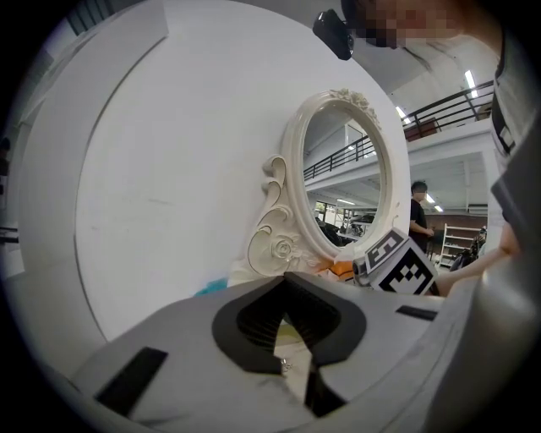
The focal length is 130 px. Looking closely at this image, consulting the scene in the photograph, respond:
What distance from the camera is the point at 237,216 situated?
0.303 meters

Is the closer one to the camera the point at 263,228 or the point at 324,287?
the point at 324,287

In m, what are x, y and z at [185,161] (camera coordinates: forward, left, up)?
(0.265, 0.226, 0.130)

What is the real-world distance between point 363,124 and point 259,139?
48.5cm

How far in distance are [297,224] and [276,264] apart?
0.377ft

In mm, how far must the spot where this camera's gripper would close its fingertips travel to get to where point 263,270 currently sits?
212

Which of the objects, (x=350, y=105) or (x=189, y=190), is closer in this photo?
(x=189, y=190)

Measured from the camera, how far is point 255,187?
0.310 metres

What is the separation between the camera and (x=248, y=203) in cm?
30.8

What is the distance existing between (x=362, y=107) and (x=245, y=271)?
0.730 metres

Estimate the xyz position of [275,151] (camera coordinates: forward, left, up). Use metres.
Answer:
(0.314, 0.003, 0.163)

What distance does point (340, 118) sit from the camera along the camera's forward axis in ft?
1.293

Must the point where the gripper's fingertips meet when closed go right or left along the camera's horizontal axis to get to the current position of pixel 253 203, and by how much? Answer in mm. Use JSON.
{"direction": "left", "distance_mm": 65}

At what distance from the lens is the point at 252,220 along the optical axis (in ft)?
1.011

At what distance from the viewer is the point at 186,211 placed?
27.3 centimetres

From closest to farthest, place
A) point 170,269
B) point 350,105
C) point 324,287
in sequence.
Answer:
point 324,287
point 170,269
point 350,105

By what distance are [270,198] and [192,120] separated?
0.996 ft

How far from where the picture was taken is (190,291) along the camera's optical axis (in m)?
0.280

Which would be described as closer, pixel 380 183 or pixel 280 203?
pixel 280 203

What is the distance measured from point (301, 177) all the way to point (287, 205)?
7.9cm

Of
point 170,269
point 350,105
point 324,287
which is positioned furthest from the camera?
point 350,105

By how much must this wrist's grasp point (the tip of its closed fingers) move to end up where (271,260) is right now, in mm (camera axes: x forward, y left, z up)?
(194, 19, -63)

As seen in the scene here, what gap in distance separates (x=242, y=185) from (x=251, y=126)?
167 millimetres

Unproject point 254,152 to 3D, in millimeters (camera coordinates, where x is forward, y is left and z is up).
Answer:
(305, 55, 158)

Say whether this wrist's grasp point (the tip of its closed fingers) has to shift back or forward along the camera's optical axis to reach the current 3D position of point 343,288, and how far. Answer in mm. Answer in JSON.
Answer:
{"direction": "back", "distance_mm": 38}

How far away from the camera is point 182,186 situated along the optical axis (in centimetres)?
26.7

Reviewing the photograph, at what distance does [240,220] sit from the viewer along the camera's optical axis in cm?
30.5
